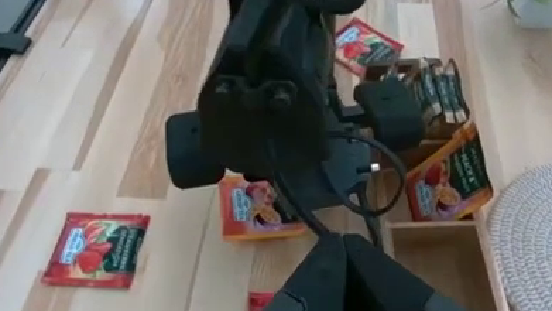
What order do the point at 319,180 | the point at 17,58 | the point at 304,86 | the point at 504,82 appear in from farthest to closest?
the point at 17,58 → the point at 504,82 → the point at 319,180 → the point at 304,86

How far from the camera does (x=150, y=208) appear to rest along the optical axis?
1.350 ft

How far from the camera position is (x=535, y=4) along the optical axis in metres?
0.485

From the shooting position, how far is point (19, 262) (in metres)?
0.388

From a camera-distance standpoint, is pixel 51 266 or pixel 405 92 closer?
pixel 405 92

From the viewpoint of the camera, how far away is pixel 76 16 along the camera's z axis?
1.923 feet

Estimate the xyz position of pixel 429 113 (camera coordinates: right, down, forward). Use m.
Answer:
(0.127, -0.034, 0.374)

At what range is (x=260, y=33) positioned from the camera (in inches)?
7.21

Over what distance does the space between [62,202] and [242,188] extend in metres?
0.163

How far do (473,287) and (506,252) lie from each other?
0.048 meters

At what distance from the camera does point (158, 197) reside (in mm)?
418

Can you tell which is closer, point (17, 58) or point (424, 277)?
point (424, 277)

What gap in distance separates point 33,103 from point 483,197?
1.484 feet

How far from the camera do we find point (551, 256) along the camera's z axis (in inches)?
13.89

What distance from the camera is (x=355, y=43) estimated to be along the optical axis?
51.8 centimetres

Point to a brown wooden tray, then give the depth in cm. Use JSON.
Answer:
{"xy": [445, 245], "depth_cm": 35.1}

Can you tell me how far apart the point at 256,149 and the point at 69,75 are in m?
0.388

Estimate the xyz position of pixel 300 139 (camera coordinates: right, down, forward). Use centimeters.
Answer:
(1.1, -0.7, 20.9)
